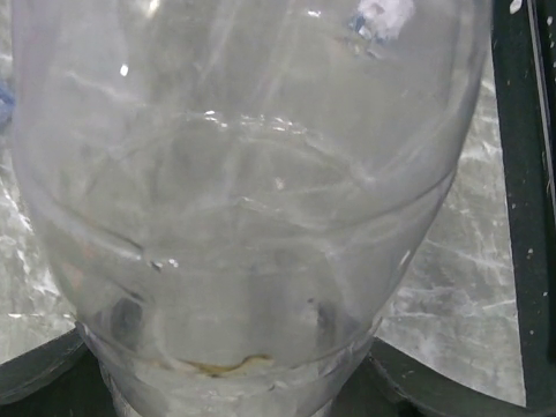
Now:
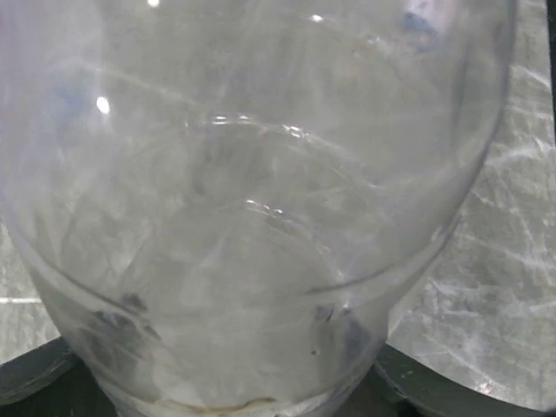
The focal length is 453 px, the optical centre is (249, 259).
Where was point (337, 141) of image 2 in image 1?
[291, 144]
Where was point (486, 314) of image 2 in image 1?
[441, 315]
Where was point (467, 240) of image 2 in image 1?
[421, 242]
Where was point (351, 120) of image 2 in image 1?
[304, 123]
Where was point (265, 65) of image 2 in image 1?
[217, 67]
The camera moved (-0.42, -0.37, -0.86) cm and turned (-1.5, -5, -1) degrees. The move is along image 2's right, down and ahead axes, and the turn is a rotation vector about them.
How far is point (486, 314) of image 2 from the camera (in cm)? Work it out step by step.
In image 1: (441, 315)
Lens distortion: small
Without the rotation = (441, 315) rotated by (1.5, 5, 1) degrees = (488, 309)
Parallax in y = 309 - 314 = -5 px, too small to triangulate
Estimated depth: about 25.6 cm
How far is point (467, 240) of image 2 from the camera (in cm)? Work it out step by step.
In image 1: (421, 242)
Lens distortion: small
Without the rotation = (421, 242) rotated by (1.5, 5, 1) degrees = (469, 233)
Parallax in y = 233 - 240 = -7 px, too small to triangulate
Estimated depth: about 26.5 cm
